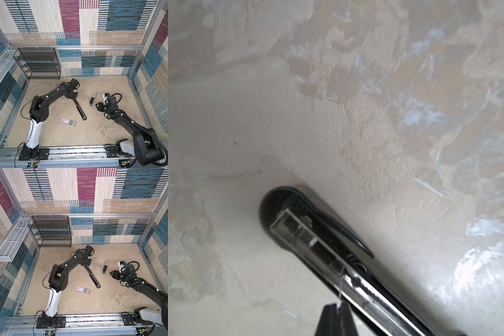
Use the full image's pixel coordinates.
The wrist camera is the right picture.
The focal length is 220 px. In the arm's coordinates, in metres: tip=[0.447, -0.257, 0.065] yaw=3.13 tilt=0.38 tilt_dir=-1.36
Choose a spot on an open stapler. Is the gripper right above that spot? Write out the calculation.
Open stapler: at (391, 314)
Where the gripper would land: (336, 291)
Offset right in the picture ≈ 0.028 m
Offset up in the picture ≈ -0.012 m
Picture right, in the arm's axes = (cos(yaw), sin(yaw)) = (cos(3.13), sin(3.13)) = (-1.000, 0.012)
Picture up, in the arm's axes = (-sin(yaw), cos(yaw)) = (-0.012, -1.000)
Move = offset right × picture right + offset up × picture up = 0.028 × (-1.000, 0.012) + (-0.012) × (-0.012, -1.000) = (-0.028, 0.012) m
Target = tip + move = (0.447, -0.257) + (-0.028, 0.012) = (0.419, -0.245) m
Length of the move = √((-0.028)² + 0.012²) = 0.030 m
Lined up (within 0.02 m)? 0.030 ≥ 0.02, so no
